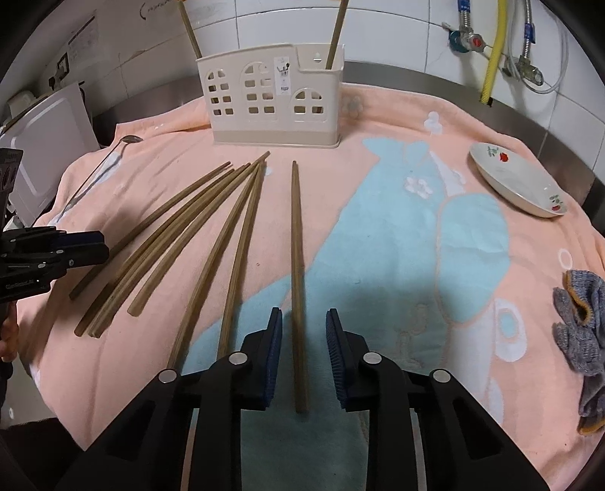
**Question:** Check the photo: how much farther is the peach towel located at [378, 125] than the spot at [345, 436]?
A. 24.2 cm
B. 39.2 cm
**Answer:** A

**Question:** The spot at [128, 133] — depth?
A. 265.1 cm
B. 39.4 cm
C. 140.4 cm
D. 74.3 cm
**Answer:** B

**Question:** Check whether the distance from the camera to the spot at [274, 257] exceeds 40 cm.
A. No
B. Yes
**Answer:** A

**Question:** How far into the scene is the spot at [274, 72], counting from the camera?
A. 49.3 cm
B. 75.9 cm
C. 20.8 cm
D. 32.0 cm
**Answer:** C

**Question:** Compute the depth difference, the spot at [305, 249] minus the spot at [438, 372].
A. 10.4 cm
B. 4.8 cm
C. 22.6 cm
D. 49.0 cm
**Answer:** A

